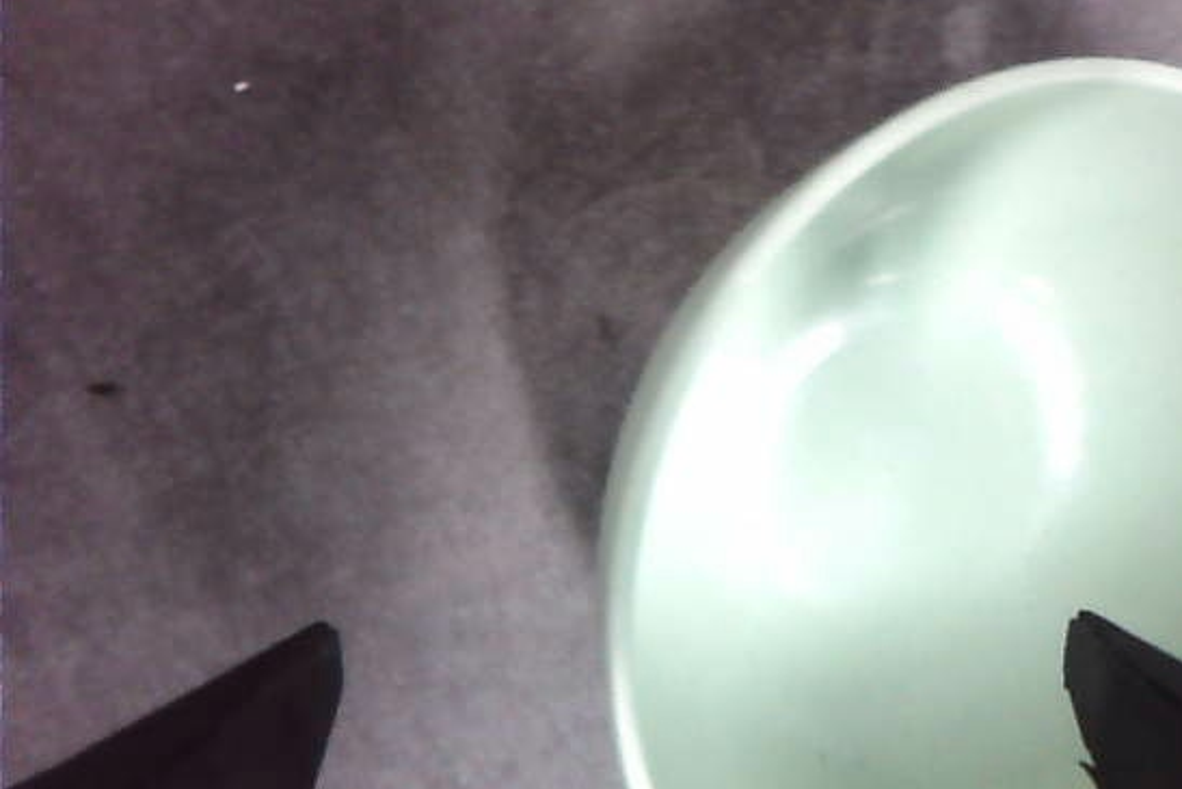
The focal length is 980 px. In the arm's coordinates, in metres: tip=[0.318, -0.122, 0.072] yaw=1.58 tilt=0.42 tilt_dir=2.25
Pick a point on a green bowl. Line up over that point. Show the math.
Green bowl: at (1040, 364)
Going straight down, the gripper lands at: (647, 579)
Offset right in the image ≈ 0.080 m
Offset up in the image ≈ 0.031 m
Image right, in the arm's axes = (cos(yaw), sin(yaw)) = (cos(1.58), sin(1.58)) = (-0.009, 1.000)
Image up, in the arm's axes = (-sin(yaw), cos(yaw)) = (-1.000, -0.009)
Move = offset right × image right + offset up × image up = 0.080 × (-0.009, 1.000) + 0.031 × (-1.000, -0.009) = (-0.032, 0.080) m
Goal = tip + move = (0.318, -0.122) + (-0.032, 0.080) = (0.286, -0.042) m
Length of the move = √((-0.032)² + 0.080²) = 0.086 m
Lined up before the move (within 0.02 m)? 0.086 ≥ 0.02, so no
